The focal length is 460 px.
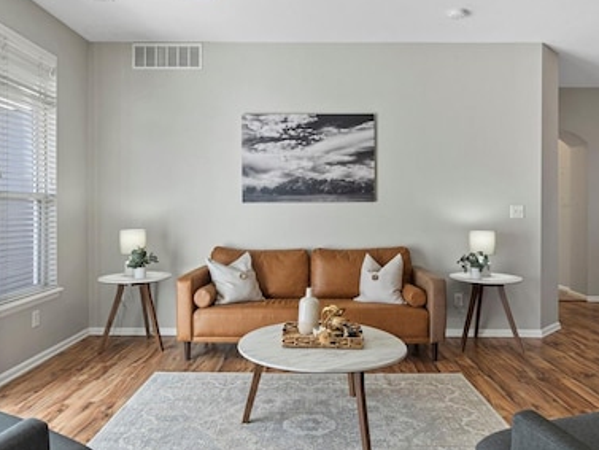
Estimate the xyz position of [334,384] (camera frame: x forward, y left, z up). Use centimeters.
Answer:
(323, -24, -109)

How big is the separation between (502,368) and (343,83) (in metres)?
2.82

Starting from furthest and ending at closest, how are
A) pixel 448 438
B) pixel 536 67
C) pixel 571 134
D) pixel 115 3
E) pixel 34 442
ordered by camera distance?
pixel 571 134
pixel 536 67
pixel 115 3
pixel 448 438
pixel 34 442

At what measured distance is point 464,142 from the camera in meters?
4.35

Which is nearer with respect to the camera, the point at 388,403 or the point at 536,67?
the point at 388,403

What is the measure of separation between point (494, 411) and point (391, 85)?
2.92 meters

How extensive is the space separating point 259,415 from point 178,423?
1.50ft

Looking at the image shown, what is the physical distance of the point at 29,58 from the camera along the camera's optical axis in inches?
139

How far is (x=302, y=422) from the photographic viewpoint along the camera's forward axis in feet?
8.74

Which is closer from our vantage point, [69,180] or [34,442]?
[34,442]

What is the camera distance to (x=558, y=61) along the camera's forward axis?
4.69 metres

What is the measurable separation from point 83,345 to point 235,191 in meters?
1.91

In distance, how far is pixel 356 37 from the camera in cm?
416

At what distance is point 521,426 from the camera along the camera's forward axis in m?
1.42

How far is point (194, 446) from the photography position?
8.00 ft

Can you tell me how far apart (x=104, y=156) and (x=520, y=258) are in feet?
13.5

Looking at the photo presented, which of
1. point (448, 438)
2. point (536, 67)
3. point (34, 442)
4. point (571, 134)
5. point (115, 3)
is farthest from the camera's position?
point (571, 134)

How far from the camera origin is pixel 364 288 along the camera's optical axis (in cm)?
391

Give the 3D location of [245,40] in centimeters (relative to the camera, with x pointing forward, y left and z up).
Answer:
(429, 51, 177)

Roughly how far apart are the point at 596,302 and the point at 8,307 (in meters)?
6.40

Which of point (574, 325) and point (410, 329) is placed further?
point (574, 325)

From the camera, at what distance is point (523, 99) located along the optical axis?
4.28m

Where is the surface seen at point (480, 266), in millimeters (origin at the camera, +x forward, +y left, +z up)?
(3997, -1588, -352)
